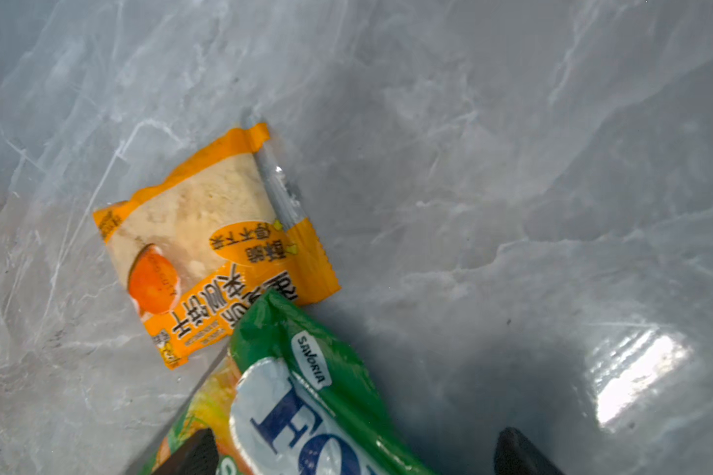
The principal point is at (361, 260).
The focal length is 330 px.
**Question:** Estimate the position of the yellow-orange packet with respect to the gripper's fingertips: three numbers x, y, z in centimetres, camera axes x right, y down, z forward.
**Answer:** (-5.8, -5.6, 3.4)

